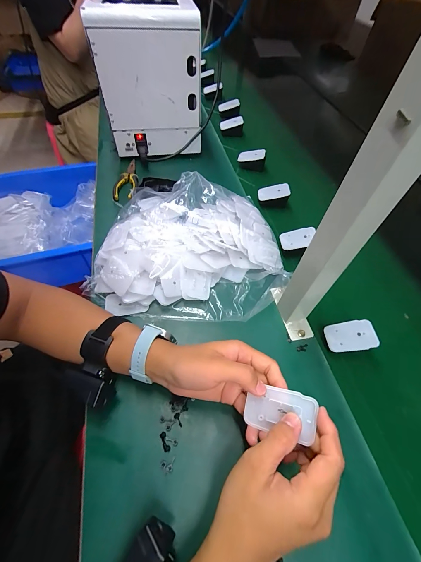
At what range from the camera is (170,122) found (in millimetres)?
609

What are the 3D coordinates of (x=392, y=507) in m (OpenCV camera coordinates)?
(0.208, 0.259, 0.291)

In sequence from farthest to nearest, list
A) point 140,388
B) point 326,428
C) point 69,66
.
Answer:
point 69,66
point 140,388
point 326,428

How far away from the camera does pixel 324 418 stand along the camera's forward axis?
0.237 meters

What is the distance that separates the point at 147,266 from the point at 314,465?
1.082ft

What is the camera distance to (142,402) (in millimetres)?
344

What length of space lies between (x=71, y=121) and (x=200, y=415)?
56.29 inches

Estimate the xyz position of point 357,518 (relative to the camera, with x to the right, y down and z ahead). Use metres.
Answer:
(0.167, 0.268, 0.288)

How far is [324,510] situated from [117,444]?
23.7 cm

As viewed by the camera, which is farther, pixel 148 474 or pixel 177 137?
pixel 177 137

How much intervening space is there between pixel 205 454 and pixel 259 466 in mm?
116

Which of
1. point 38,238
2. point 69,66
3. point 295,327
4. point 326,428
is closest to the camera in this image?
point 326,428

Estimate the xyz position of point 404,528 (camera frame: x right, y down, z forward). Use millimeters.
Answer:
(214, 274, 281)

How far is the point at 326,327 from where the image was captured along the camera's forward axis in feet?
1.320

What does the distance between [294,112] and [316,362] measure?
1.972m

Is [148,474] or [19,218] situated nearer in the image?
[148,474]

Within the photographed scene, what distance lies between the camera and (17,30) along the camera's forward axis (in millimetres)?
1558

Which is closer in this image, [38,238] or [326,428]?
[326,428]

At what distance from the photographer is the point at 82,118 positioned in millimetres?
1175

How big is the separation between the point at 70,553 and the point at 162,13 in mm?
877

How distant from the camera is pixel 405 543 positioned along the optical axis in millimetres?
274

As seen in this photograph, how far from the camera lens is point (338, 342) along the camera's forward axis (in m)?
0.385

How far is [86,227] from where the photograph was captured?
2.514 feet
